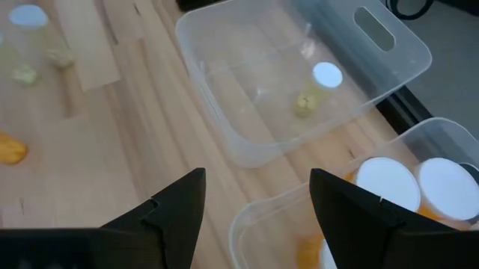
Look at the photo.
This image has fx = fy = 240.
> Keeping the white cap seen at [450, 187] visible while masking the small bottle seen at [28, 18], from which side of the image should a card slide in: left or right?
Left.
> Would cropping away the right half of the photo leave the white cap seen at [450, 187] in it?
No.
